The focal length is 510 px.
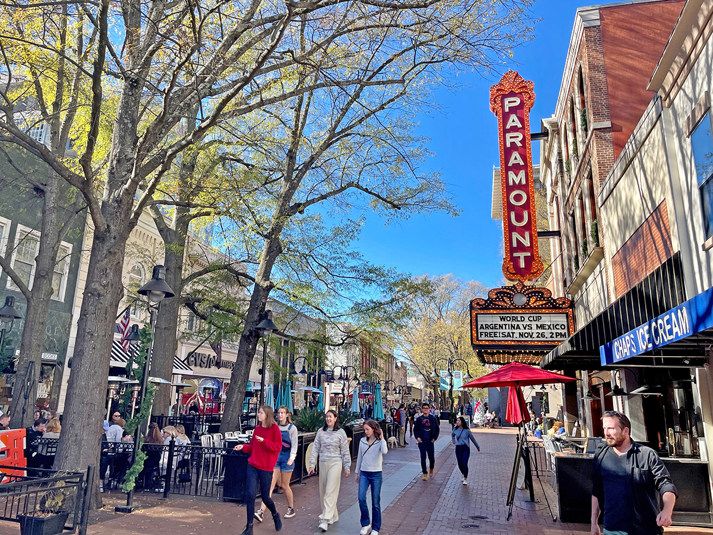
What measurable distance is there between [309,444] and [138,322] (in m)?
17.1

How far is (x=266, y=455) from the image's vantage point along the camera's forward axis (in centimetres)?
747

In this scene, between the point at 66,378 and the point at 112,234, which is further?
the point at 66,378

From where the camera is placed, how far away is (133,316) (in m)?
26.4

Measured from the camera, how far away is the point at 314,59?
1162 centimetres

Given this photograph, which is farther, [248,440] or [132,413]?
[132,413]

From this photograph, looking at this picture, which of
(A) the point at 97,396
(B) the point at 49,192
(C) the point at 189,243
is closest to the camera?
(A) the point at 97,396

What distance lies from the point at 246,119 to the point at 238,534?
12526 millimetres

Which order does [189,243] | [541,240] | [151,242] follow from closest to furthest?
1. [189,243]
2. [151,242]
3. [541,240]

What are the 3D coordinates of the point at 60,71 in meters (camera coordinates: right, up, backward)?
(-7.09, 4.70, -12.17)

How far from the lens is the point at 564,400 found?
785 inches

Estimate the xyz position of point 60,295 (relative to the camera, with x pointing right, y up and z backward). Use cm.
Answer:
(-1229, -117, -2112)

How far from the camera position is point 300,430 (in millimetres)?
14250

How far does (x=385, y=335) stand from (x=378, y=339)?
0.87ft

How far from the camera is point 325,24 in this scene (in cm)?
1034

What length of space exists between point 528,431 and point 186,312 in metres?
24.5

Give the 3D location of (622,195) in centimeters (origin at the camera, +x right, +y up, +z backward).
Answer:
(602, 162, -1148)

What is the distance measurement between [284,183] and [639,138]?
911cm

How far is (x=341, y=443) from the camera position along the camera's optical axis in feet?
26.5

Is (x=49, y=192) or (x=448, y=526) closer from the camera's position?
(x=448, y=526)

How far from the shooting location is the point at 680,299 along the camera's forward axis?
7945 millimetres

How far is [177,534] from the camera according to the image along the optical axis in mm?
7113

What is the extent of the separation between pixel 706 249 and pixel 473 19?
6.12m
